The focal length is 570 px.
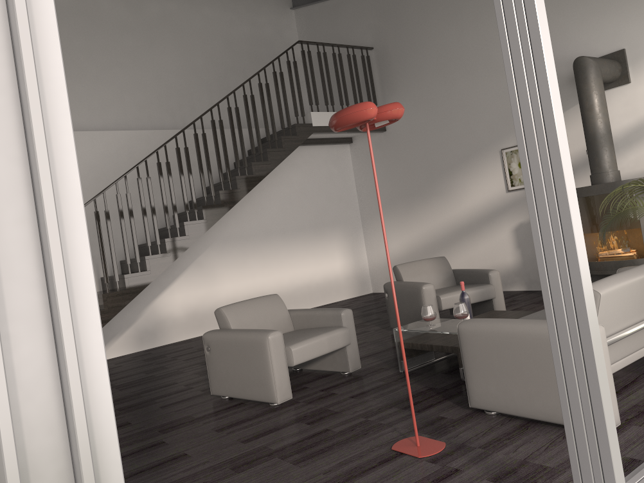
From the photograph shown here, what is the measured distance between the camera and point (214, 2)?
9897 mm

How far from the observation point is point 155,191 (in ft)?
26.2

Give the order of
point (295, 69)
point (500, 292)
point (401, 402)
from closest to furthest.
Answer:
point (401, 402), point (500, 292), point (295, 69)

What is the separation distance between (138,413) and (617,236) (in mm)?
5194

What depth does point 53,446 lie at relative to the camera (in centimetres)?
91

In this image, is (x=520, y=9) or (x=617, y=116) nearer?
(x=520, y=9)

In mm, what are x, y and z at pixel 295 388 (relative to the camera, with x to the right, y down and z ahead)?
(-211, 1160, 4545)

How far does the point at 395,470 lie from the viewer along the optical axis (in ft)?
9.11

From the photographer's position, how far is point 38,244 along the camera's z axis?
914mm

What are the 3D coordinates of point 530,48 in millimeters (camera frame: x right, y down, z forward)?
(696, -643, 1876)

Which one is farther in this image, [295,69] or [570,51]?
[295,69]

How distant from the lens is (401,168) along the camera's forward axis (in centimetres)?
919

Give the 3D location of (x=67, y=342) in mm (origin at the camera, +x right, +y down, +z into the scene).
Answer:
(-391, 155, 883)

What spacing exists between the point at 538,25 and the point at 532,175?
491 millimetres

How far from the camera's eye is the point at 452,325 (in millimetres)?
4265

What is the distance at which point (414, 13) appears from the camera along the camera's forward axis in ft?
27.9

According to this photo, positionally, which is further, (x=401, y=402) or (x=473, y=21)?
(x=473, y=21)

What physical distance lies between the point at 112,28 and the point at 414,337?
7.15 meters

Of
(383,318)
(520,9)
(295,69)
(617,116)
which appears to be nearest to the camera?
(520,9)

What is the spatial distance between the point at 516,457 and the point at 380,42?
25.4 ft

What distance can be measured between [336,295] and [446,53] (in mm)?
4253

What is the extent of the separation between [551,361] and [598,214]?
3652mm

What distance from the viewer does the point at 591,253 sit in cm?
642
